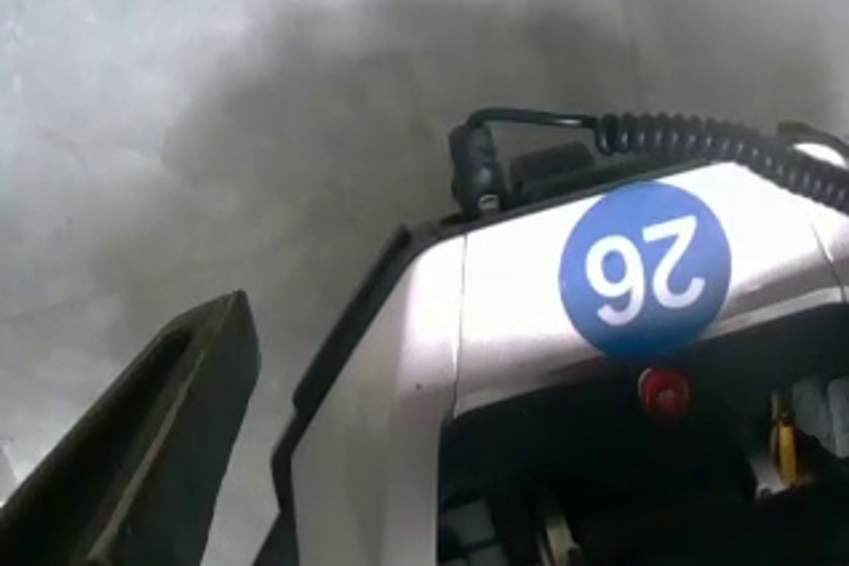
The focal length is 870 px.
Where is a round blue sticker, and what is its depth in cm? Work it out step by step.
Pixel: (644, 262)
Endpoints: (582, 334), (707, 209)
Size in the image = √((707 − 582)² + (334 − 209)²) = 177 px
Physical size ≈ 9.7 cm
Depth = focal length × physical size / size in the image = 870 × 9.7 / 177 = 47.7 cm
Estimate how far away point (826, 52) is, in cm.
71.2
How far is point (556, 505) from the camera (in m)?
0.537
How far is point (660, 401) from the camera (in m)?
0.514
